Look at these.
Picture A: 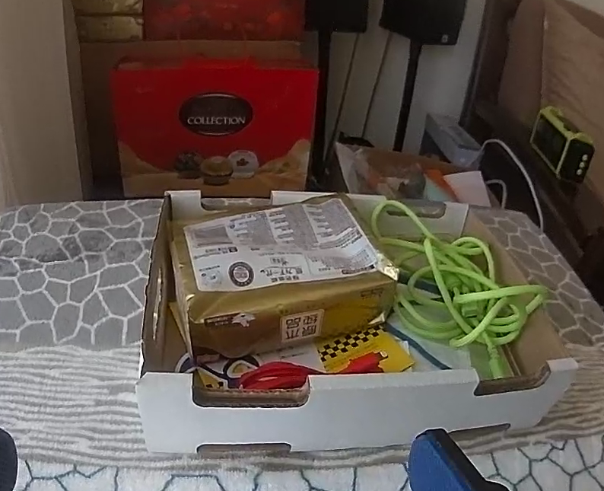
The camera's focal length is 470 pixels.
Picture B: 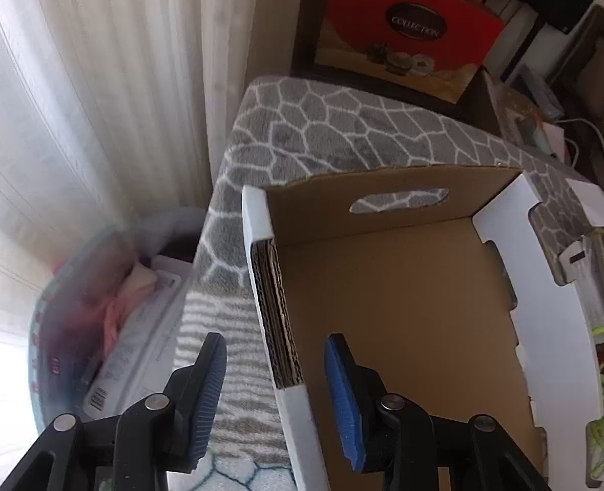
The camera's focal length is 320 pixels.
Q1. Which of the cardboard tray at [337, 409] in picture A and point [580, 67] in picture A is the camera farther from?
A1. The farther one is point [580, 67] in picture A.

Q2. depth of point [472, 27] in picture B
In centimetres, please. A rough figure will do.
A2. Looks like 40 cm.

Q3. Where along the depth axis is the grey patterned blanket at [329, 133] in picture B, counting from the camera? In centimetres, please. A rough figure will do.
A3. It's about 23 cm away.

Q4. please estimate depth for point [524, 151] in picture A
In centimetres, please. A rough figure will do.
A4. Close to 85 cm.

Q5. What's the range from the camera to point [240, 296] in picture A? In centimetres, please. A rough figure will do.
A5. That's 26 cm.

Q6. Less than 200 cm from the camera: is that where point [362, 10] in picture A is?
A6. yep

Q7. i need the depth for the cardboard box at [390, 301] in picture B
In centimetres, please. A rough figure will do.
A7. 17 cm.

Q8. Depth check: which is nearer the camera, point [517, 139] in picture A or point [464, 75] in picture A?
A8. It's point [517, 139] in picture A.

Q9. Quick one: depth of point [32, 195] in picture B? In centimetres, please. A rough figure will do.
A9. Close to 20 cm.

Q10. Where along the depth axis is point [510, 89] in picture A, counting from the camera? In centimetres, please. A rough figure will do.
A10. It's 108 cm away.

